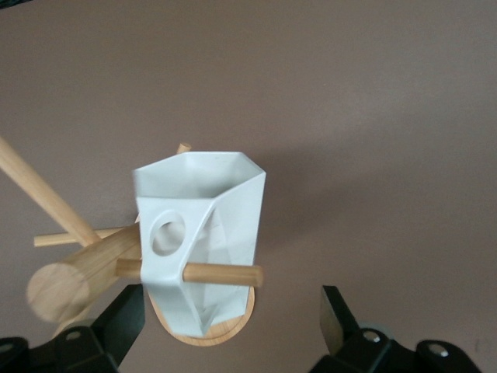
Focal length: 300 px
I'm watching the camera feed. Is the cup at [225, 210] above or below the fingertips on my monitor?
above
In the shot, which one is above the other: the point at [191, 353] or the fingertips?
the fingertips
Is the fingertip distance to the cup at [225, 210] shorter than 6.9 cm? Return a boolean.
true
